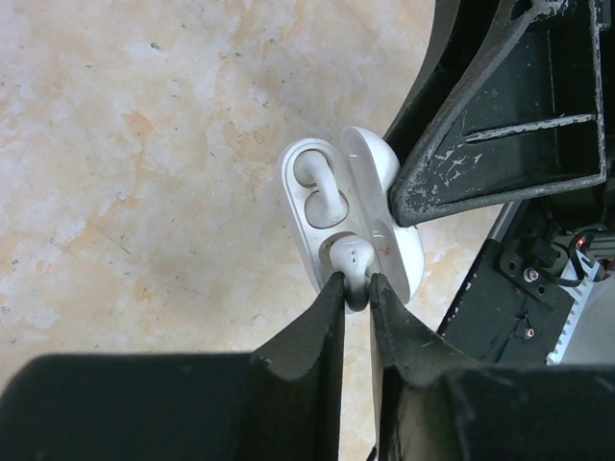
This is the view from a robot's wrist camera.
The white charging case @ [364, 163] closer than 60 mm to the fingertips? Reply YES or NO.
YES
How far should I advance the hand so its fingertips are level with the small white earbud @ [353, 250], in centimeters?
The small white earbud @ [353, 250] is 0.7 cm ahead.
